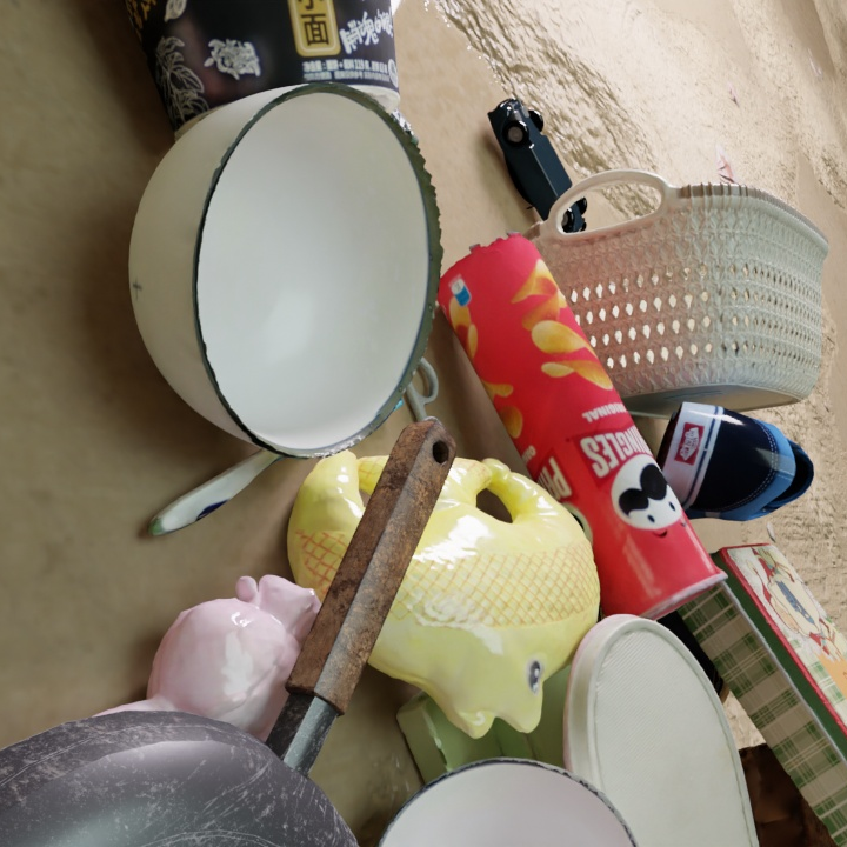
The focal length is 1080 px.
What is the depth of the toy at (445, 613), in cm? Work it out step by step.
Edges: (310, 472), (570, 659)
Actual span ≈ 15.4 cm
Span in the image = √((570 - 310)² + (659 - 472)²) = 320 px
Distance from the camera = focal length × actual span / span in the image = 1080 × 15.4 / 320 = 52.0 cm
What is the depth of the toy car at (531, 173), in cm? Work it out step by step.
Edges: (502, 101), (574, 232)
Actual span ≈ 11.0 cm
Span in the image = √((574 - 502)² + (232 - 101)²) = 149 px
Distance from the camera = focal length × actual span / span in the image = 1080 × 11.0 / 149 = 79.7 cm
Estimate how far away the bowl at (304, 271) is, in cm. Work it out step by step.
Edges: (294, 85), (294, 457)
Actual span ≈ 15.8 cm
Span in the image = 457 - 85 = 372 px
Distance from the camera = focal length × actual span / span in the image = 1080 × 15.8 / 372 = 45.9 cm
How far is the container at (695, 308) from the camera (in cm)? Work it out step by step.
Edges: (531, 239), (827, 239)
Actual span ≈ 21.4 cm
Span in the image = 827 - 531 = 296 px
Distance from the camera = focal length × actual span / span in the image = 1080 × 21.4 / 296 = 78.1 cm
